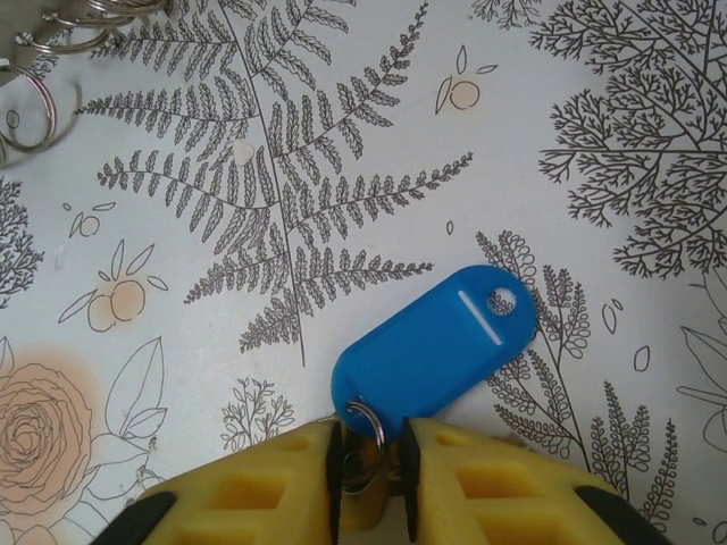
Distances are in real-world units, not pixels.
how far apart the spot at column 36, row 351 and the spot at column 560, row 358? Roughly 13.1 cm.
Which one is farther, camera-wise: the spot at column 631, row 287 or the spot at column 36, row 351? The spot at column 36, row 351, by depth.
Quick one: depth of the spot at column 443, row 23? Around 11.2 cm.
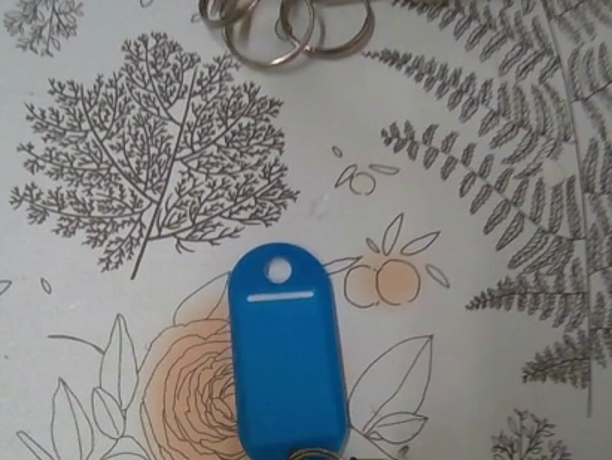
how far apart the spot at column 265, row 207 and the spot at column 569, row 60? Roughly 9.0 cm.
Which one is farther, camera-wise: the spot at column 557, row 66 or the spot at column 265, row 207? The spot at column 557, row 66, by depth.
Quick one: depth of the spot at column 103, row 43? Around 14.3 cm.
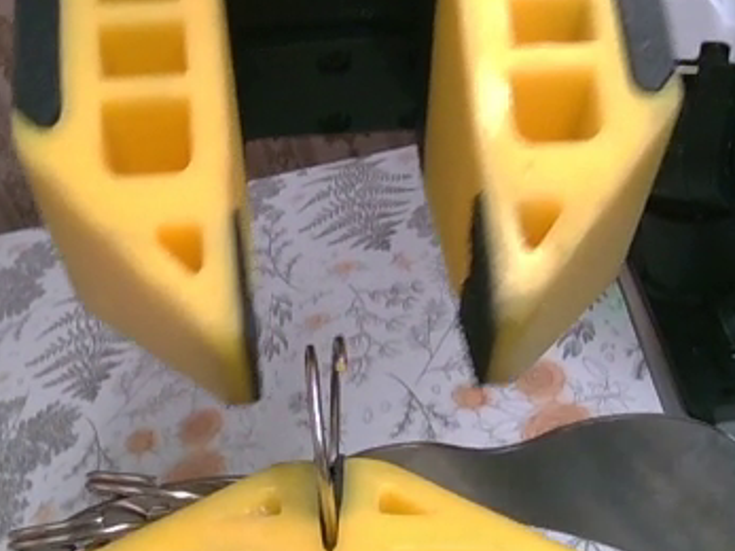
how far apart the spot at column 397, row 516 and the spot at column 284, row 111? Roughly 9.7 cm.
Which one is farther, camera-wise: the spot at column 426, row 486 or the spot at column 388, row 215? The spot at column 388, row 215, by depth.
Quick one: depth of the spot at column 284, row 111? Around 15.8 cm.
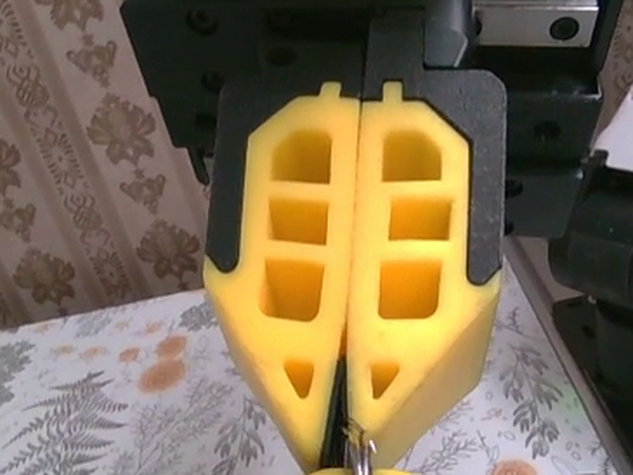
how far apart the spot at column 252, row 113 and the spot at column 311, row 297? Roughly 3.6 cm.
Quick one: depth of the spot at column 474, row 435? Around 42.0 cm.
